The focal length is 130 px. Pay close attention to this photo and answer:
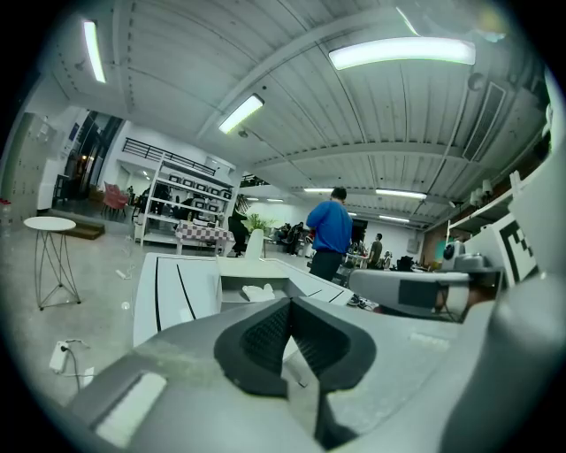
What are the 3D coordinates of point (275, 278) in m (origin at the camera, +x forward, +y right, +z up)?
(0.424, -0.034, -0.165)

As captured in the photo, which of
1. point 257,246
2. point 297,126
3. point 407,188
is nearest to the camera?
point 257,246

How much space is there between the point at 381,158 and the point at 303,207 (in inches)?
115.05

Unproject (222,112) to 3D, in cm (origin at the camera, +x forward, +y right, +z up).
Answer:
(169.5, -106.1, 194.9)

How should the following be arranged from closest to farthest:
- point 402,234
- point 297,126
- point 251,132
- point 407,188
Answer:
point 297,126 < point 251,132 < point 407,188 < point 402,234

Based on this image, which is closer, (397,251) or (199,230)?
(199,230)

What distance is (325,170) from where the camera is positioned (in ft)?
10.559

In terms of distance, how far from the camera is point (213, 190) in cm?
291.2

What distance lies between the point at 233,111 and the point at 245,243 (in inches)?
100.21

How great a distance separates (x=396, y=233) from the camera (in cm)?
432.3

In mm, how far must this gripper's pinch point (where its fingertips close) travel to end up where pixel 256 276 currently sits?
302

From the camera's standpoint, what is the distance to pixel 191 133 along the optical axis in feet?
8.060

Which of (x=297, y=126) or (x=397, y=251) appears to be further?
(x=397, y=251)

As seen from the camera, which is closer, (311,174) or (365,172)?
(365,172)

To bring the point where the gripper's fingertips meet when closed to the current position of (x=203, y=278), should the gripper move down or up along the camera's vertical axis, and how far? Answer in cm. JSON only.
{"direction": "down", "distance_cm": 11.6}

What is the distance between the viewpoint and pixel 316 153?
8.134 ft

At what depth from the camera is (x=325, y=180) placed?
3.849m

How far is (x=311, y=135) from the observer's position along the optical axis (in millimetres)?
2143

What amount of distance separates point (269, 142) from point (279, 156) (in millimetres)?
399

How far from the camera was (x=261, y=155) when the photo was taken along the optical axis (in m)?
3.212

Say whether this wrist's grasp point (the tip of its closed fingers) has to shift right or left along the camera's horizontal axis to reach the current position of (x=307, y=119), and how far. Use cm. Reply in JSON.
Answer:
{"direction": "right", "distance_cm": 34.0}

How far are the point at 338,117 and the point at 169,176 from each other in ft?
11.106

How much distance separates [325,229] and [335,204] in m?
0.281

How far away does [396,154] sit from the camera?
5.344 ft

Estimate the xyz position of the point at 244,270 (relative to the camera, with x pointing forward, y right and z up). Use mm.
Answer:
(395, -128, -130)

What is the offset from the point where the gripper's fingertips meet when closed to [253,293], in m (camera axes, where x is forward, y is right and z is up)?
(0.249, -0.102, -0.135)

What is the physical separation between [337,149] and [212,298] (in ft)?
9.153
